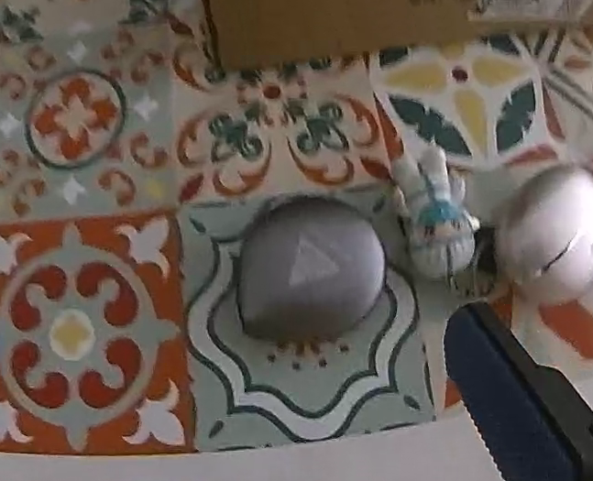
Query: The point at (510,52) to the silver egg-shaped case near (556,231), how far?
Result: 11.1 centimetres
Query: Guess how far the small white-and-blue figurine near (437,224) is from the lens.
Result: 21.1 centimetres
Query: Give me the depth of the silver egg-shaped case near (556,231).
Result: 20.6 centimetres
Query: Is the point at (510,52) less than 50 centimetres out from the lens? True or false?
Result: true
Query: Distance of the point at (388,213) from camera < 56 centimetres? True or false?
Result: true
